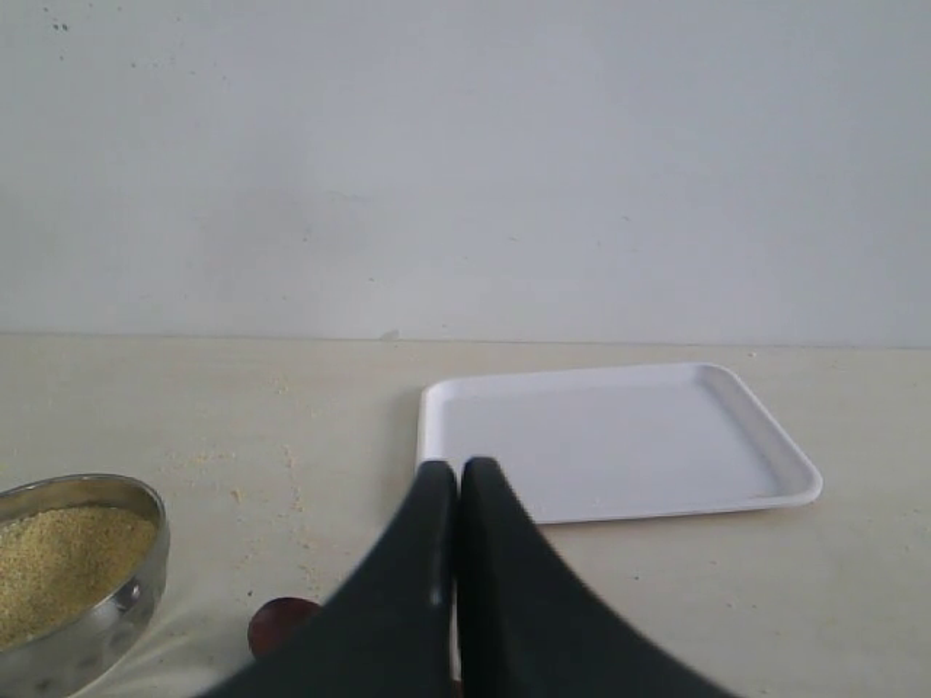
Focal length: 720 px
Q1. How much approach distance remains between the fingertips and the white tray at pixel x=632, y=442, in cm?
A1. 36.5 centimetres

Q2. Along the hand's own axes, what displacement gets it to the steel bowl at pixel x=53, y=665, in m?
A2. Left 0.179 metres, down 0.183 metres and forward 0.146 metres

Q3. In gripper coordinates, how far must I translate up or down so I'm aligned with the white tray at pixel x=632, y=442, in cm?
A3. Down 20.0 centimetres

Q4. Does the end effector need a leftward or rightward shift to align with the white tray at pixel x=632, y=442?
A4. Right

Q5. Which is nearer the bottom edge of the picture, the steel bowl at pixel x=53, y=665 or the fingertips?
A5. The steel bowl at pixel x=53, y=665

